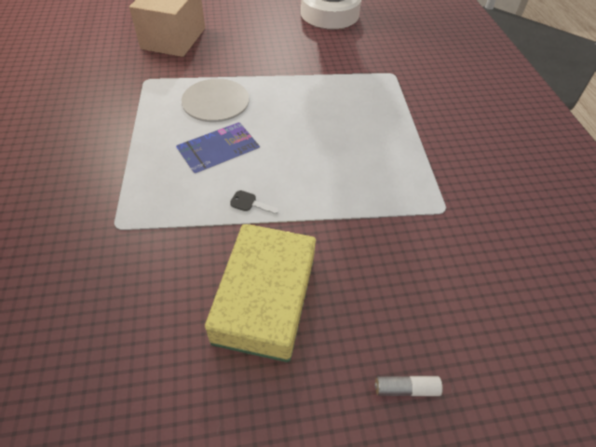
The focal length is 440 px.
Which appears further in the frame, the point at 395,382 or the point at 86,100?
the point at 86,100

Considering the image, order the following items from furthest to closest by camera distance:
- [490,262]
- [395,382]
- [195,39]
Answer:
[195,39], [490,262], [395,382]

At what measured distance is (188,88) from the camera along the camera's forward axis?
585 millimetres

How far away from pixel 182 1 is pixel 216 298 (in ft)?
1.488

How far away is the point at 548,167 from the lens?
0.524m

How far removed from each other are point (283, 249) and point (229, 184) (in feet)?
0.421

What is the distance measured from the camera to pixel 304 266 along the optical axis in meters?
0.386

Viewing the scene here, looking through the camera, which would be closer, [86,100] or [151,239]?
[151,239]

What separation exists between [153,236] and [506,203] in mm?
377

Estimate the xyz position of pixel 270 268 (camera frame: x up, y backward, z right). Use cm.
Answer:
(-3.9, -38.4, -2.4)

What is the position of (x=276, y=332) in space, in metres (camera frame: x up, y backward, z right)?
(-0.086, -0.348, -0.017)

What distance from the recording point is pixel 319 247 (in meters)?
0.442

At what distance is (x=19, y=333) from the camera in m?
0.377

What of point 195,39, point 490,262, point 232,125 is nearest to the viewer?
point 490,262

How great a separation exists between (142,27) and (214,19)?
13.4 centimetres

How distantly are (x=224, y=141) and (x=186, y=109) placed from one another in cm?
7.5

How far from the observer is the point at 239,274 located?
37.9cm

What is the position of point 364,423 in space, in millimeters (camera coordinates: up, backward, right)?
(-154, -342, 51)

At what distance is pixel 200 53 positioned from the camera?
647mm

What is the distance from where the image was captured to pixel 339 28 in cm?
69.8

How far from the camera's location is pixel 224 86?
59.1cm

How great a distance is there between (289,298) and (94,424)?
6.88 inches
